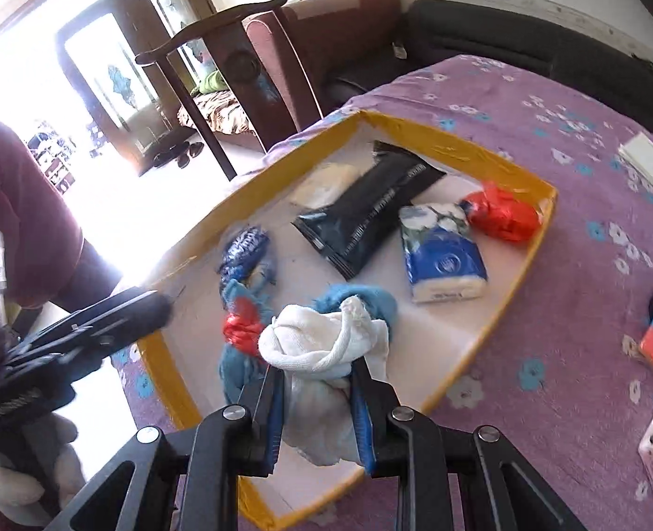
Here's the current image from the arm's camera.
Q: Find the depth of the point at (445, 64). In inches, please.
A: 18.1 in.
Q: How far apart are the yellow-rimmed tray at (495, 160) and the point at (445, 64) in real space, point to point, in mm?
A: 426 mm.
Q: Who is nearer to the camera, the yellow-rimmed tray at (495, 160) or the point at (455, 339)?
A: The point at (455, 339).
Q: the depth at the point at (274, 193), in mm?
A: 284 mm.
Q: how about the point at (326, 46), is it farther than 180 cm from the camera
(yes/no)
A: No.
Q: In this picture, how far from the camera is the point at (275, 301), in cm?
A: 22.3 cm.
